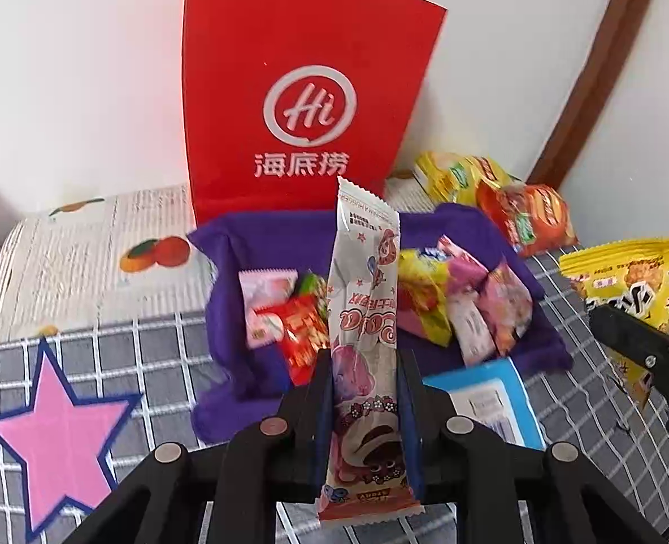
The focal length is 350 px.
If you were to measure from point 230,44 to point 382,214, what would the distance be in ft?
0.679

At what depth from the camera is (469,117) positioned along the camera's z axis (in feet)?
1.680

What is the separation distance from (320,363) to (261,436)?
3.5 centimetres

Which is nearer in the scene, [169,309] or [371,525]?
[371,525]

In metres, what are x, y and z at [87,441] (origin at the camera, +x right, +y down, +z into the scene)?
(-0.208, 0.138, 0.207)

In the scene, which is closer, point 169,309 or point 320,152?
point 169,309

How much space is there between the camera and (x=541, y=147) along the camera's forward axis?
2.057ft

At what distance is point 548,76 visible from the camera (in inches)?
18.81

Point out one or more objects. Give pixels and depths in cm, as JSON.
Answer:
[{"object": "purple cloth", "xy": [233, 273], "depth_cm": 31.5}, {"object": "bed", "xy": [156, 365], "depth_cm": 26.6}, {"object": "pink stick pack", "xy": [365, 329], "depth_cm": 11.1}]

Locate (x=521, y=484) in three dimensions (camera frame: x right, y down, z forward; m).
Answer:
(0.042, 0.049, 0.061)

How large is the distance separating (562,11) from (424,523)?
73.2 cm

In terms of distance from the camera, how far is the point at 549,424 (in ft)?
0.927

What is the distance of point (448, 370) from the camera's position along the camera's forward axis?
310 millimetres

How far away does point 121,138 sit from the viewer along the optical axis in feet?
1.138

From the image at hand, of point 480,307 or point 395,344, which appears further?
point 480,307

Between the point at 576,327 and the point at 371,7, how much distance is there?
1.443 feet

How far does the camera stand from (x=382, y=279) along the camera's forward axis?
119 mm

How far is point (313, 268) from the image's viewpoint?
1.198 ft
